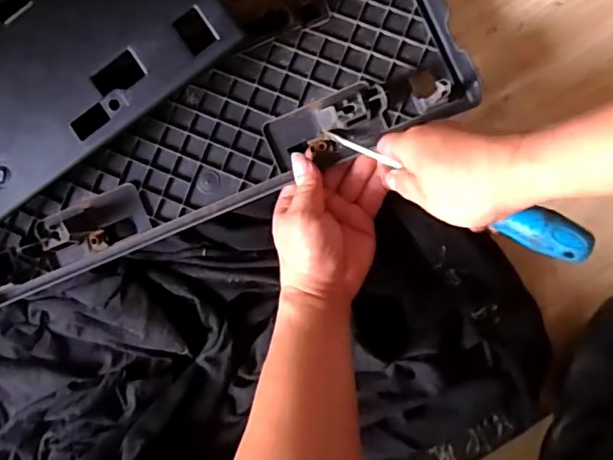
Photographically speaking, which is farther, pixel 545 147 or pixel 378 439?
pixel 378 439

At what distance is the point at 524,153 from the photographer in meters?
0.33

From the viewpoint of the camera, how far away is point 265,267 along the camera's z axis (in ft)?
1.54

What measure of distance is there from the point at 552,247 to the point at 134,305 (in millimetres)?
318

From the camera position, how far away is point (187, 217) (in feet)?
1.45

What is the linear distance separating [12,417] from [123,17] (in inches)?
14.82

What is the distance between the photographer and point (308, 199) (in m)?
0.42

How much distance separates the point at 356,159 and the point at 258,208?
93 millimetres

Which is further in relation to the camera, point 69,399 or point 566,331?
point 566,331

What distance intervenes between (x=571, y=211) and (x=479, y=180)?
0.21m

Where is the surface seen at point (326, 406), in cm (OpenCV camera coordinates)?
(1.0, 11.3, 36.4)

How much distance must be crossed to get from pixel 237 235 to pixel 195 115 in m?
0.11

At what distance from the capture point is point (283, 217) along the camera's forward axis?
429mm

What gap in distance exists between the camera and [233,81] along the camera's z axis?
43.6 cm

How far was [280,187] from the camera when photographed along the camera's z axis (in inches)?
18.01

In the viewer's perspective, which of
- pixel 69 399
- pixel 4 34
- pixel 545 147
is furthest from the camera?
pixel 69 399

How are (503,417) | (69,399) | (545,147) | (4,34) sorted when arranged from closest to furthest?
(545,147), (4,34), (69,399), (503,417)

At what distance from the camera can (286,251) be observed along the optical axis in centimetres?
42.6

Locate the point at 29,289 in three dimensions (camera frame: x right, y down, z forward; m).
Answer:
(-0.238, 0.052, 0.432)

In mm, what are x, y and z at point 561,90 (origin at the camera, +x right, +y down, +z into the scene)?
(217, -124, 486)

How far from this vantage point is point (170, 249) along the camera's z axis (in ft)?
1.47

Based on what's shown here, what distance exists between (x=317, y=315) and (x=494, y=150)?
164 mm

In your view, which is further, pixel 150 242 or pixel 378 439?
pixel 378 439
